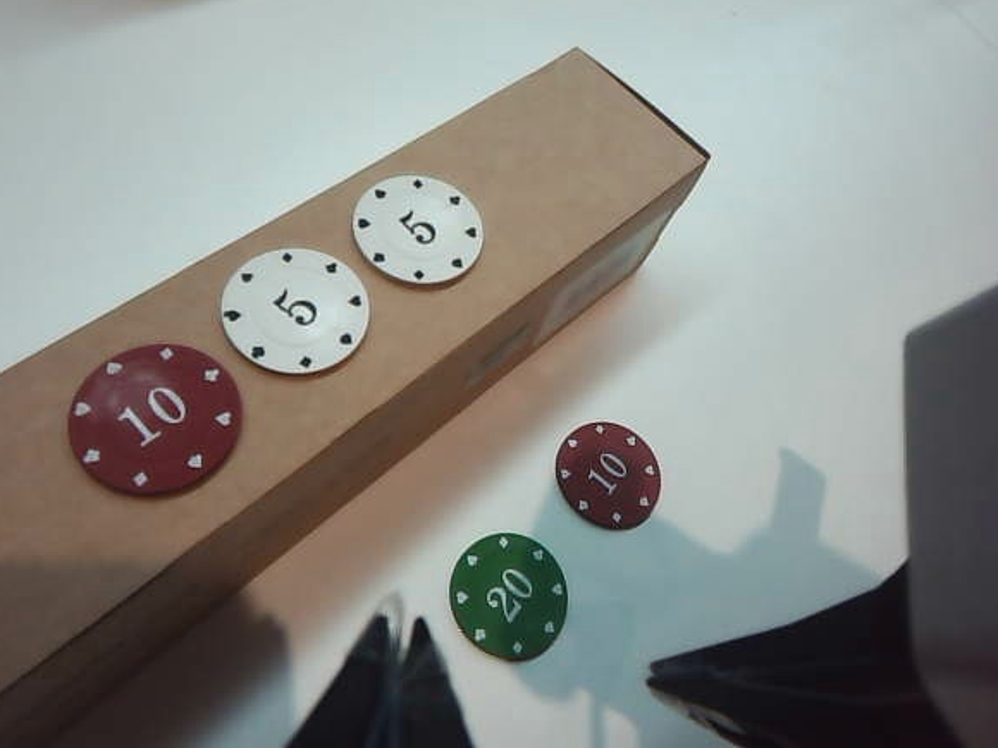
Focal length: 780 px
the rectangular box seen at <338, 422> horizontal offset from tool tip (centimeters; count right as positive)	-2.6
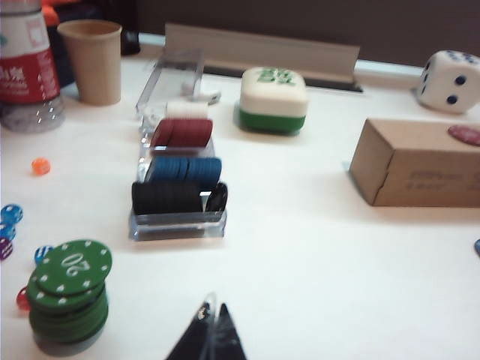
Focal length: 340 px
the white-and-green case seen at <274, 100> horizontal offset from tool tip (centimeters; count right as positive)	+3.9
